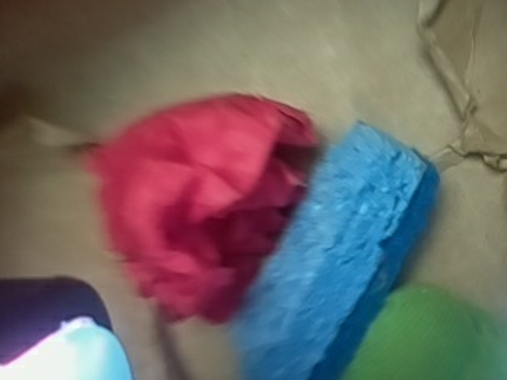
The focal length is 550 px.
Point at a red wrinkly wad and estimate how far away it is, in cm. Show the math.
Location: (201, 193)
Endpoints: (188, 102), (243, 295)
Size in the image = sqrt((243 - 188)**2 + (295 - 102)**2) = 201 px
Physical size ~ 4.7 cm
Distance from the camera = focal length * physical size / size in the image = 550 * 4.7 / 201 = 12.9 cm
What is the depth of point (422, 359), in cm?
12.4
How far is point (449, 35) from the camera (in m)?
0.15
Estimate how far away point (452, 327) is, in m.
0.13
